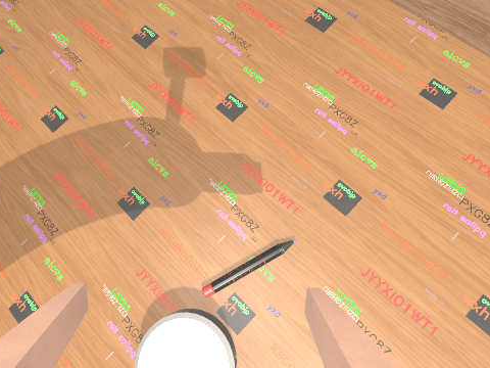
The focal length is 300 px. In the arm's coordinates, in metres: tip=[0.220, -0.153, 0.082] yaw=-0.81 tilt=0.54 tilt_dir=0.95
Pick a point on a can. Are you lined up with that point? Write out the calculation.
Can: pixel (187, 342)
Going straight down, the gripper lands at: (223, 282)
Gap right in the image ≈ -0.028 m
Gap up in the image ≈ -0.047 m
Image right, in the arm's axes = (cos(yaw), sin(yaw)) = (cos(-0.81), sin(-0.81)) = (0.689, -0.724)
Image up, in the arm's axes = (-sin(yaw), cos(yaw)) = (0.724, 0.689)
Move = gap right × image right + gap up × image up = -0.028 × (0.689, -0.724) + (-0.047) × (0.724, 0.689) = (-0.053, -0.012) m
Goal = tip + move = (0.220, -0.153) + (-0.053, -0.012) = (0.167, -0.165) m
Length of the move = √((-0.053)² + (-0.012)²) = 0.054 m
Lined up (within 0.02 m)? 0.054 ≥ 0.02, so no
